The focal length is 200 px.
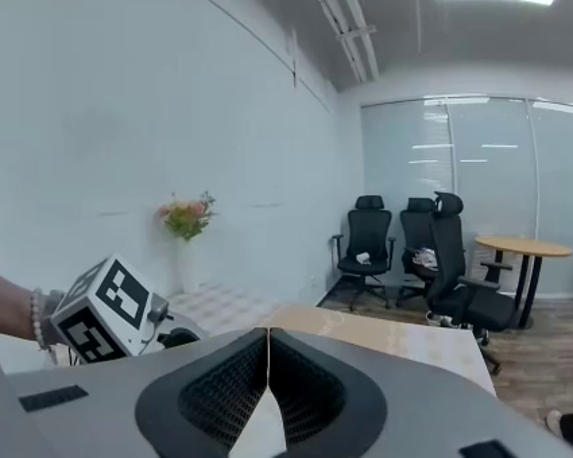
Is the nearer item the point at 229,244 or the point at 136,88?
the point at 136,88

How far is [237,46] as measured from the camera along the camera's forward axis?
31.64 inches

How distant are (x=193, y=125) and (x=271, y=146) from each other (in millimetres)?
508

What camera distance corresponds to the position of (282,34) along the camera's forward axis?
43.62 inches

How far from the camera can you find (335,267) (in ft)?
7.084

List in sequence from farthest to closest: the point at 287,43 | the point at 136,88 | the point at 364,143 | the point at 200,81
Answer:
the point at 364,143 → the point at 287,43 → the point at 200,81 → the point at 136,88

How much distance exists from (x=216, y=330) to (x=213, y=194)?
20.74 inches

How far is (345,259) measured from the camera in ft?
6.718

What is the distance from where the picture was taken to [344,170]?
7.345ft

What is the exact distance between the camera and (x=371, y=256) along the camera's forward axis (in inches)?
80.69

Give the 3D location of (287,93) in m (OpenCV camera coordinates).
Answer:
(0.015, -0.907, 1.212)

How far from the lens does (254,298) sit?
0.643 metres

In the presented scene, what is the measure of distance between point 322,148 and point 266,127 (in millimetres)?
813

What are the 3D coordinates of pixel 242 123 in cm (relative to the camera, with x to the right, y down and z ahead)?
(-21.0, -50.6, 89.2)

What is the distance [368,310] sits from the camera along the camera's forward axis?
1.762 meters

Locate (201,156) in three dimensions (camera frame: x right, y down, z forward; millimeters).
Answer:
(-328, -279, 726)

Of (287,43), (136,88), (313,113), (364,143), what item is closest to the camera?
(136,88)

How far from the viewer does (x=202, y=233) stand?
75.3cm

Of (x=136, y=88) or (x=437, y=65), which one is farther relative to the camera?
(x=437, y=65)

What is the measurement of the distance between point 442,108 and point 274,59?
186.0 cm

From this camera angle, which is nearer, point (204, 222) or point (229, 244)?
point (204, 222)

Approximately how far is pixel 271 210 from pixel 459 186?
6.493 feet

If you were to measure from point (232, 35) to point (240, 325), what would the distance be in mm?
1257
